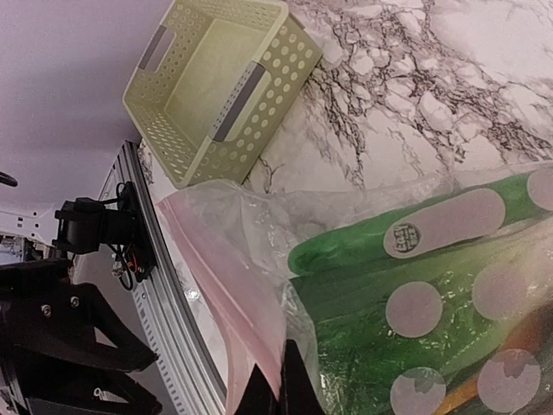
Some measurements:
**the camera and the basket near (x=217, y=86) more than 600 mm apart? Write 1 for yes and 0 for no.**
0

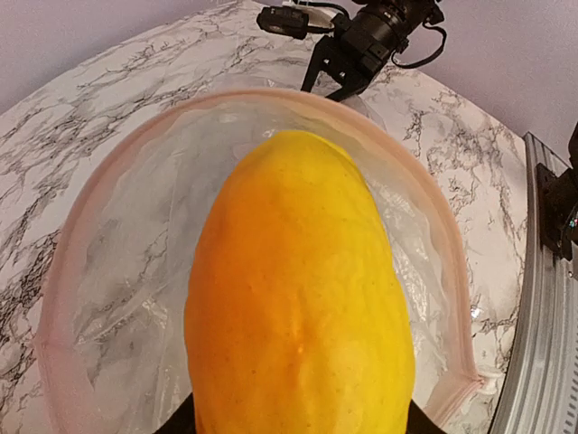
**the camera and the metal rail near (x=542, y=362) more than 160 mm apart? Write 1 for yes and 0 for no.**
1

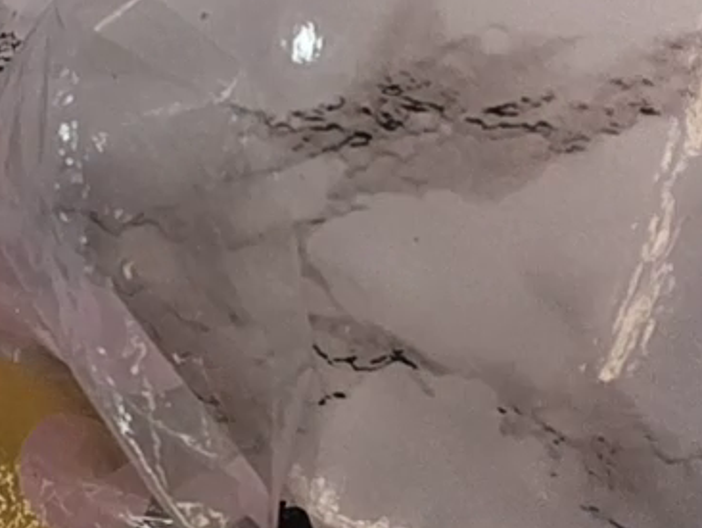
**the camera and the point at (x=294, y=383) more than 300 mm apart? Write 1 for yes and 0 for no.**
0

